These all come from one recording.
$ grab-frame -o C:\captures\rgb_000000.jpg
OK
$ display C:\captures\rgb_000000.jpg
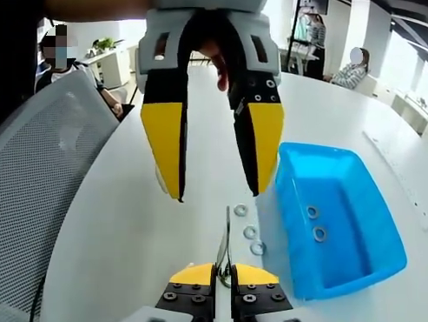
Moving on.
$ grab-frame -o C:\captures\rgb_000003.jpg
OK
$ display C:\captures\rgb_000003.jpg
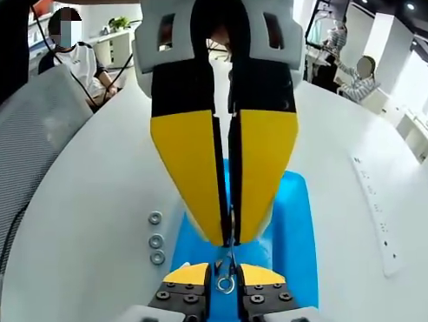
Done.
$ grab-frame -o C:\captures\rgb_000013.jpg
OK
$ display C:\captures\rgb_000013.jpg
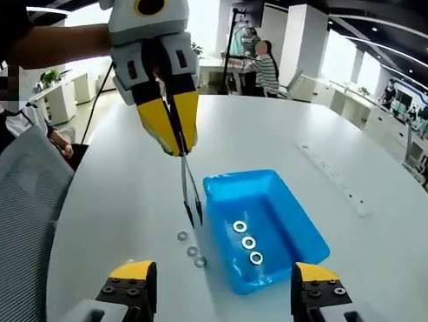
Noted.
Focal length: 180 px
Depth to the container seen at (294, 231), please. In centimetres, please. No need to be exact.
23 centimeters

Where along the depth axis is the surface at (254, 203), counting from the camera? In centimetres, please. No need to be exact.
29 centimeters

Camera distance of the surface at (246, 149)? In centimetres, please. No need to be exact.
44 centimeters

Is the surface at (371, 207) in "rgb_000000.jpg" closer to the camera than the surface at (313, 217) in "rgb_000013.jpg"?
yes

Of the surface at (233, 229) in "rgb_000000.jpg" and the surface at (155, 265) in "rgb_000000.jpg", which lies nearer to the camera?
the surface at (155, 265) in "rgb_000000.jpg"

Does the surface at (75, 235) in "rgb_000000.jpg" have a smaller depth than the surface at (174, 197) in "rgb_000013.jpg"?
yes

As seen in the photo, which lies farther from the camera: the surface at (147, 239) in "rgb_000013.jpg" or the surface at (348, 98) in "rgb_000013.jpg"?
the surface at (348, 98) in "rgb_000013.jpg"

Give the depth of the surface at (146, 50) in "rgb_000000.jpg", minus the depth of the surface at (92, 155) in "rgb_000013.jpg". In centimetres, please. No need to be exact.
-30 centimeters

